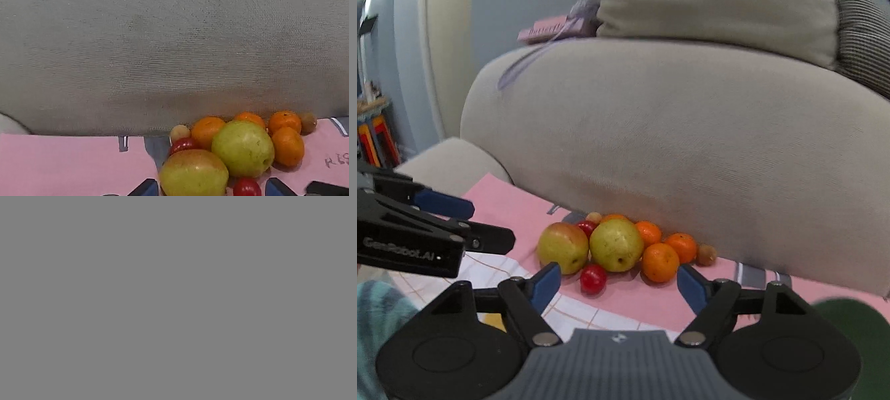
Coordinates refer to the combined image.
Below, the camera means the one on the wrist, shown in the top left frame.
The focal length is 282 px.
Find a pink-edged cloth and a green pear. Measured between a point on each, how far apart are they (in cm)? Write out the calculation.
Pink-edged cloth: at (66, 163), depth ≈ 27.7 cm
Green pear: at (242, 148), depth ≈ 26.4 cm
Offset in the image plane ≈ 18.9 cm
Depth offset = 27.7 - 26.4 = 1.3 cm
Distance = √(offset in the image plane² + depth offset²) = √(18.9² + 1.3²) = 18.9 cm
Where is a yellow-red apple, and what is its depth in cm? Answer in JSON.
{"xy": [193, 186], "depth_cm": 23.6}
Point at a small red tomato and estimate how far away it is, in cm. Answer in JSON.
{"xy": [246, 193], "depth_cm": 25.0}
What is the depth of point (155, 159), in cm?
29.4
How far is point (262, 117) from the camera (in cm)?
34.0
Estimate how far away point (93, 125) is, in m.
0.31
